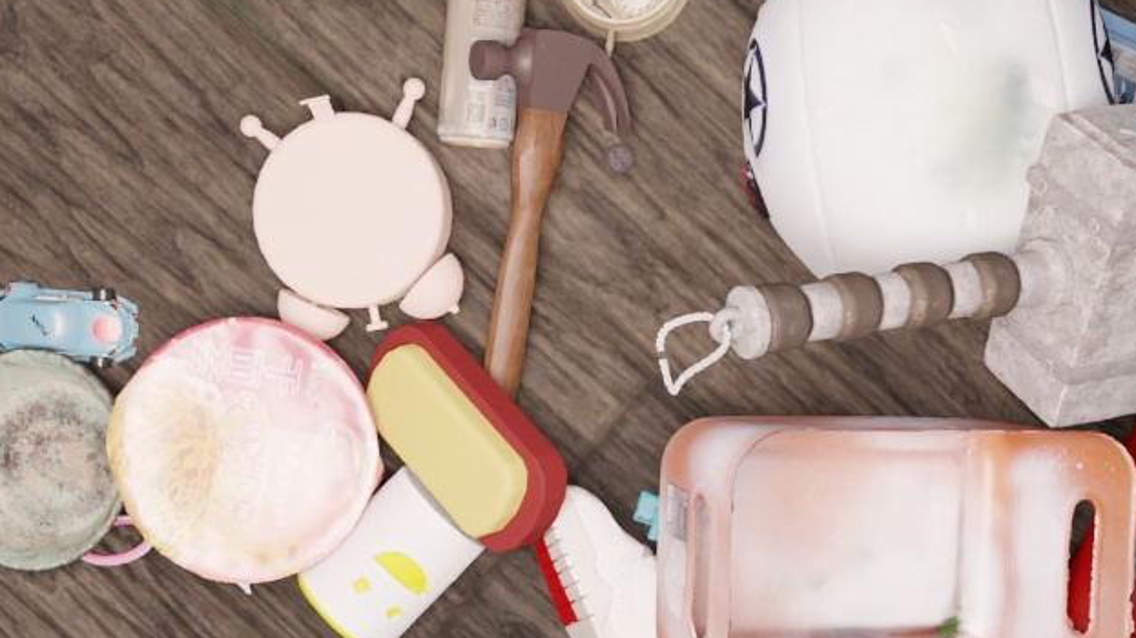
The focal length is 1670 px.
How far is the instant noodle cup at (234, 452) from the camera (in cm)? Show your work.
Opposite edges: (107, 452), (380, 452)
Real size parallel to the image plane ≈ 18.8 cm
Size in pixels = 380 − 107 = 273 px
Distance from the camera = focal length × real size / size in pixels = 1670 × 18.8 / 273 = 115.0 cm
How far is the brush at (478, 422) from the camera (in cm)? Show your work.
Opposite edges: (377, 347), (545, 532)
Real size parallel to the image plane ≈ 16.6 cm
Size in pixels = √((545 − 377)² + (532 − 347)²) = 250 px
Distance from the camera = focal length × real size / size in pixels = 1670 × 16.6 / 250 = 110.9 cm
